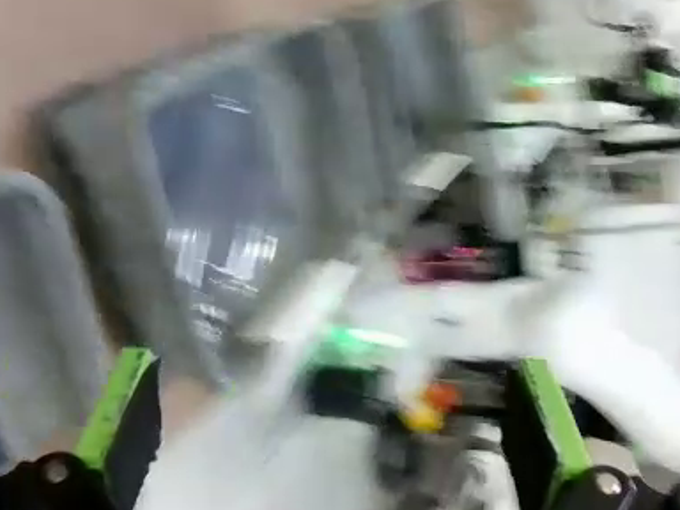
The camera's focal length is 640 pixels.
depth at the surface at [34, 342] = 33.4 centimeters.
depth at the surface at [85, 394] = 33.6 centimeters.
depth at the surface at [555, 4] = 272.0 centimeters.
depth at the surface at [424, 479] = 118.9 centimeters.
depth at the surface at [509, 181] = 203.0 centimeters.
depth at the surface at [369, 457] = 108.3 centimeters.
